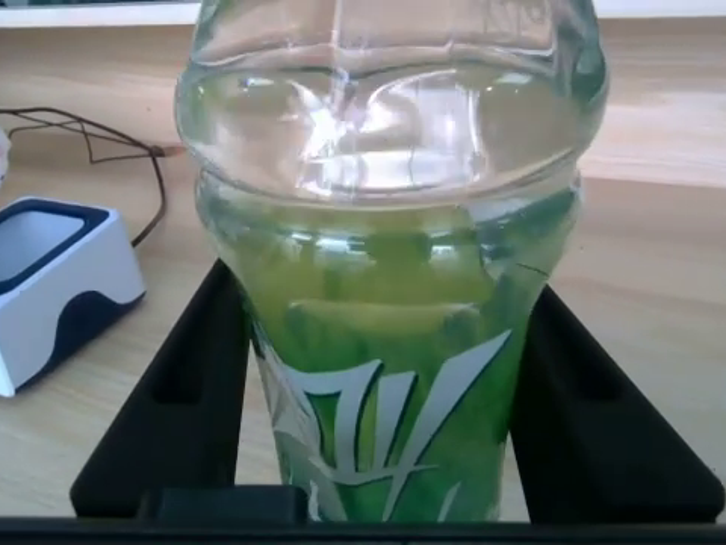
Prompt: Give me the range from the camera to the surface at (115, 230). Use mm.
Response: 312 millimetres

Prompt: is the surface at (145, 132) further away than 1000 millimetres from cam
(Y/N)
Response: N

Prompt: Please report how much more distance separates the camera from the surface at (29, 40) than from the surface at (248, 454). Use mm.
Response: 412 millimetres

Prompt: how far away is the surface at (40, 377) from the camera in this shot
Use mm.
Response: 284 millimetres

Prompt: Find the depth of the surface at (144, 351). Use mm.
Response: 306 millimetres

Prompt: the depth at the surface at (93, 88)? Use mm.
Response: 676 millimetres

